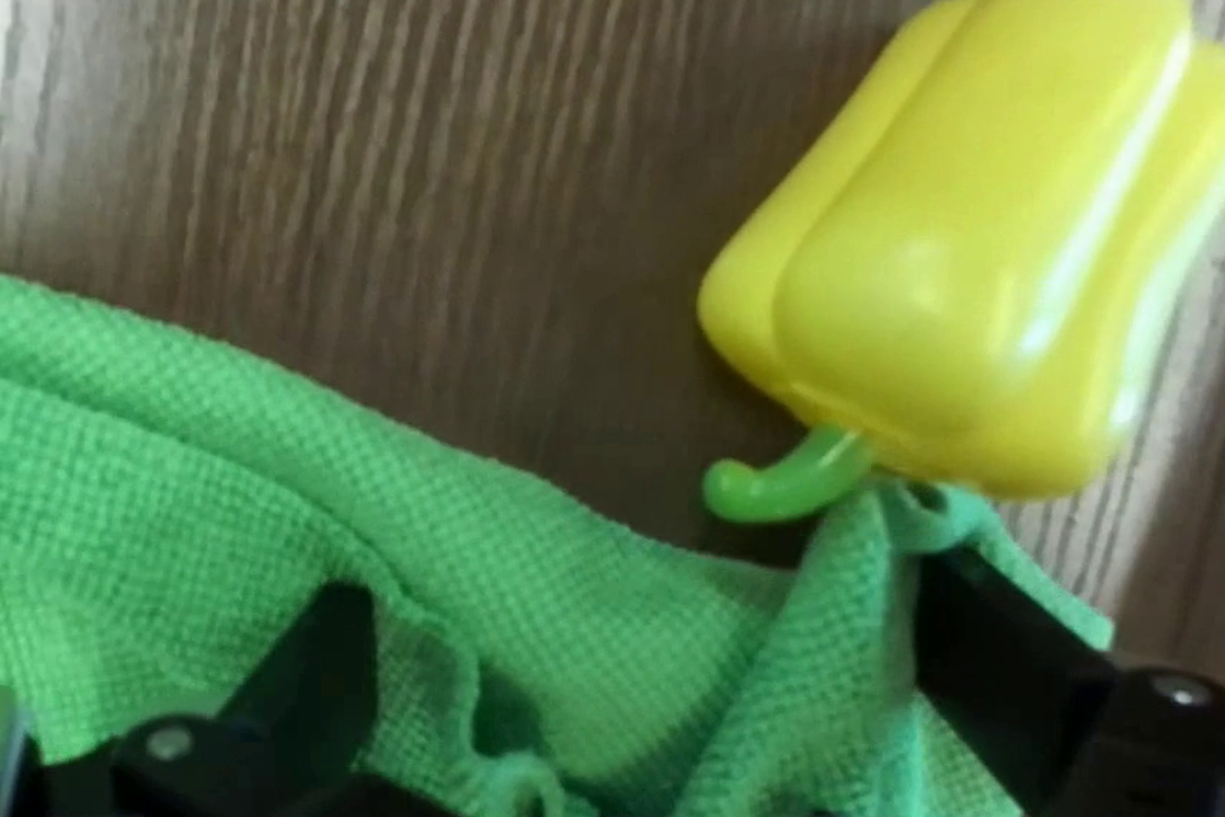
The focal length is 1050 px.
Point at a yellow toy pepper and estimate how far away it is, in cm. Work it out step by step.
Pixel: (939, 294)
Endpoints: (815, 145), (1141, 408)
Span in pixels = sqrt((1141 - 815)**2 + (408 - 145)**2) = 419 px
Actual span ~ 5.3 cm
Depth = focal length * actual span / span in pixels = 1050 * 5.3 / 419 = 13.3 cm
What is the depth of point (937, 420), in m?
0.131
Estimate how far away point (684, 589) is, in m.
0.153
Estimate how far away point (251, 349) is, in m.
0.150
